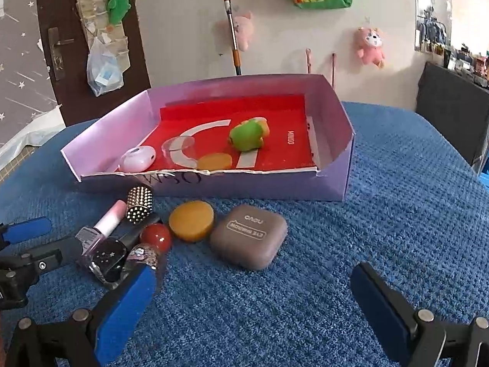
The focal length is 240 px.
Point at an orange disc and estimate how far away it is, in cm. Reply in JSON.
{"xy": [214, 162], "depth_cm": 24.1}
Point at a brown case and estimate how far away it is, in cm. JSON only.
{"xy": [249, 236], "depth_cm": 16.2}
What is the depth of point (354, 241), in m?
0.169
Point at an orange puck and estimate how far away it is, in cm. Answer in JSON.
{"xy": [191, 221], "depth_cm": 18.0}
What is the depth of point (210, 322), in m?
0.132
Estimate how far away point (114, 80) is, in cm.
90.3
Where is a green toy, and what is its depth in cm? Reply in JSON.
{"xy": [248, 136], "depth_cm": 26.2}
